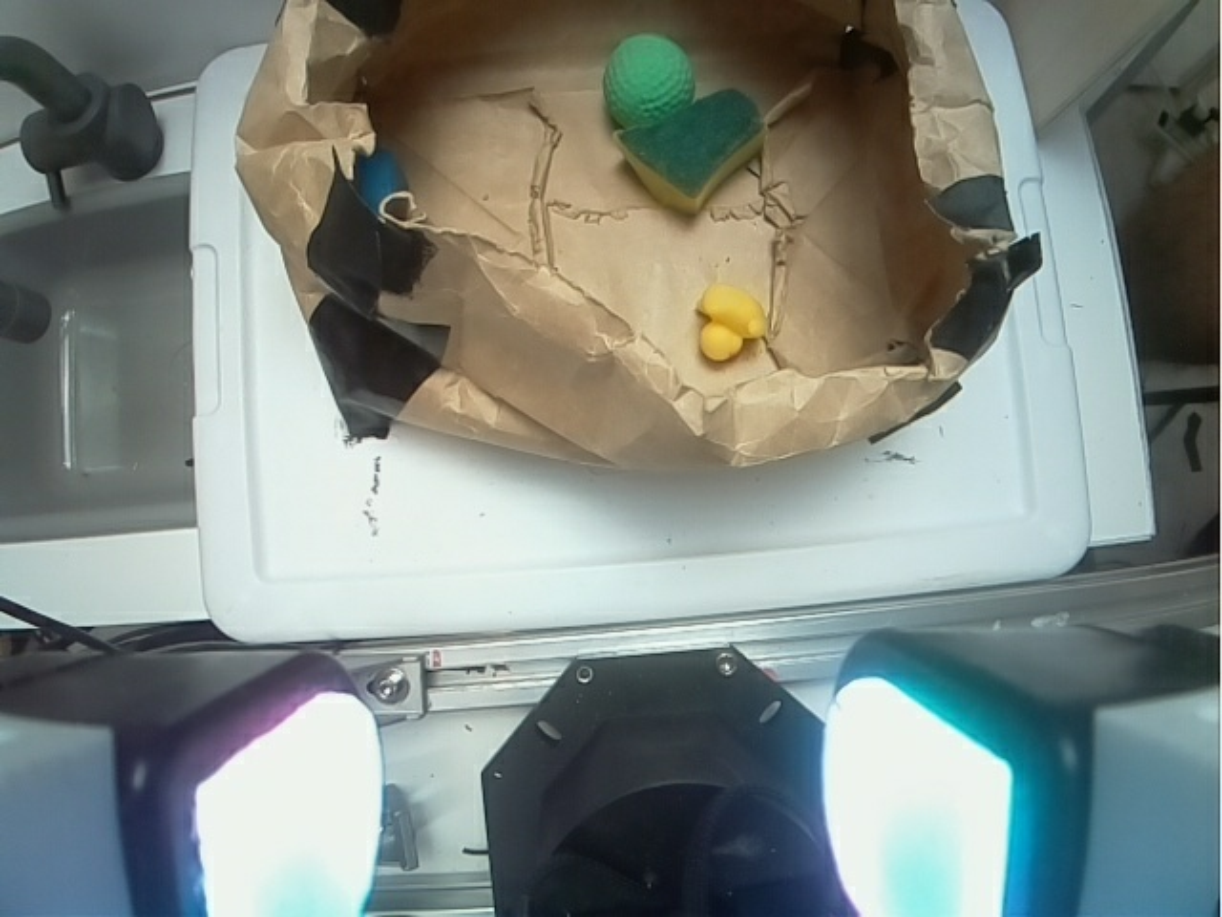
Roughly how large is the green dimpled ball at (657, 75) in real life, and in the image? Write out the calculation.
Real size ~ 3.9 cm
Endpoints: (603, 90), (692, 67)
Size in pixels = sqrt((692 - 603)**2 + (90 - 67)**2) = 92 px
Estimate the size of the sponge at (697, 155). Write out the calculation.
Real size ~ 5.6 cm
Endpoints: (640, 179), (762, 130)
Size in pixels = sqrt((762 - 640)**2 + (179 - 130)**2) = 131 px
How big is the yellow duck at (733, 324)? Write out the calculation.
Real size ~ 2.9 cm
Endpoints: (731, 286), (735, 355)
Size in pixels = sqrt((735 - 731)**2 + (355 - 286)**2) = 69 px
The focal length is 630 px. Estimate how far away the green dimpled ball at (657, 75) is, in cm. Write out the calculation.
Depth = focal length * real size / size in pixels = 630 * 3.9 / 92 = 26.7 cm
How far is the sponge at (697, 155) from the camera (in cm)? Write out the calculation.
Depth = focal length * real size / size in pixels = 630 * 5.6 / 131 = 26.9 cm
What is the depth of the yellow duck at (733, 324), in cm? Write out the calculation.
Depth = focal length * real size / size in pixels = 630 * 2.9 / 69 = 26.5 cm
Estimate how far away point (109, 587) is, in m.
0.307
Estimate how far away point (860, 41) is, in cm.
25.8
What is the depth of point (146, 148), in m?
0.316
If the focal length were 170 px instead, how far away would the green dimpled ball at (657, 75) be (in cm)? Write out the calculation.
Depth = focal length * real size / size in pixels = 170 * 3.9 / 92 = 7.2 cm
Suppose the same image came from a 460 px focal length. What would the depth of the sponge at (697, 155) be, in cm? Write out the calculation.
Depth = focal length * real size / size in pixels = 460 * 5.6 / 131 = 19.7 cm
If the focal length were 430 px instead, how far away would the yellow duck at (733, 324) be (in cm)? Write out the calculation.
Depth = focal length * real size / size in pixels = 430 * 2.9 / 69 = 18.1 cm
